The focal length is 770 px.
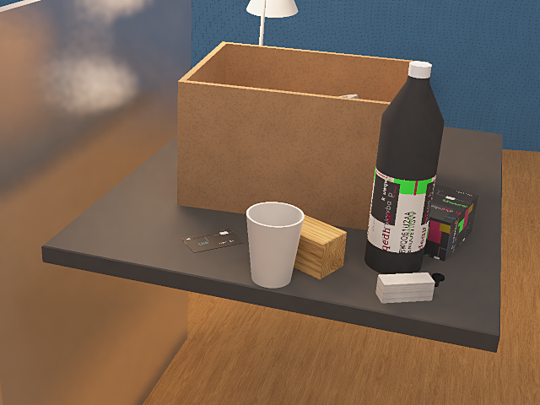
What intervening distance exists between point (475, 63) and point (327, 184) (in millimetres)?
2728

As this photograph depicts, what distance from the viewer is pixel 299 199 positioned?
128.1 centimetres

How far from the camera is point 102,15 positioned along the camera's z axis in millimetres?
1435

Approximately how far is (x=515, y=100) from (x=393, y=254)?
2.940 m

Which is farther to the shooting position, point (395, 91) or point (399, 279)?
point (395, 91)

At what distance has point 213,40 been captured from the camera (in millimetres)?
3755

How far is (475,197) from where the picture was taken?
1.261m

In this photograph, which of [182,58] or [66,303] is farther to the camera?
[182,58]

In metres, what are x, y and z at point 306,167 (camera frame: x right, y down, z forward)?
(0.060, -0.057, 1.255)

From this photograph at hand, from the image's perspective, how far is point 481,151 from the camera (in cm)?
166.1

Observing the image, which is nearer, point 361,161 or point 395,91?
point 361,161

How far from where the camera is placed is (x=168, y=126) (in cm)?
184.9

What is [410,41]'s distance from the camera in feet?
12.197

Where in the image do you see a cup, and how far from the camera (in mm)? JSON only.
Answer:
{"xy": [273, 242], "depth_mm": 1053}

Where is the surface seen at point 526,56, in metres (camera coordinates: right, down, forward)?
(1.243, -0.707, 3.726)

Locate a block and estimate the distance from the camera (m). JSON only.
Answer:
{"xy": [405, 288], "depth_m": 1.070}

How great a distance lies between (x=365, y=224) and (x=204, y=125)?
1.026ft

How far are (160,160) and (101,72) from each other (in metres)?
0.203

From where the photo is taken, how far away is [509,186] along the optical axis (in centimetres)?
348.4
